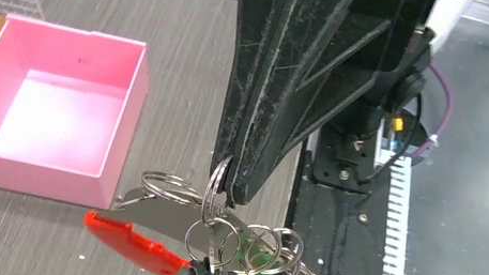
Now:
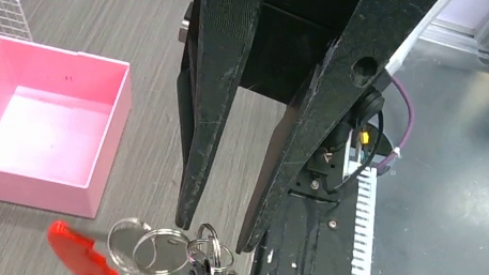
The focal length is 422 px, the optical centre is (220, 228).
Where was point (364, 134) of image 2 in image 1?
[397, 120]
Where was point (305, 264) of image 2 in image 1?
[333, 261]
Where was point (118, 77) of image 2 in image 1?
[134, 59]
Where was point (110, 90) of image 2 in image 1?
[126, 73]
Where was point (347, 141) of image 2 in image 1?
[379, 128]
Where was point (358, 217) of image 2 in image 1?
[391, 210]
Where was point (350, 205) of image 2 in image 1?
[382, 198]
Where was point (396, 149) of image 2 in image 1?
[433, 136]
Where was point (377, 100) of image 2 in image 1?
[418, 81]
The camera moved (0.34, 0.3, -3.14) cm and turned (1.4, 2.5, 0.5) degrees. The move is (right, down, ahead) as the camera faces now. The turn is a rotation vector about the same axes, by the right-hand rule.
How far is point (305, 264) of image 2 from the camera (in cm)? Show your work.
Match in image 1: (333, 261)
Lens distortion: small
Without the rotation = (333, 261) rotated by (-1.4, -2.5, -0.5) degrees = (314, 270)
Parallax in x = 314 - 305 = 9 px, too small to triangulate
Estimated depth ~ 48.3 cm
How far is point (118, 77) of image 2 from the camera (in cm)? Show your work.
Match in image 1: (134, 59)
Lens distortion: small
Without the rotation = (134, 59) rotated by (-1.4, -2.5, -0.5) degrees = (114, 70)
Parallax in y = 70 - 77 = -7 px, too small to triangulate
Estimated depth ~ 48.8 cm
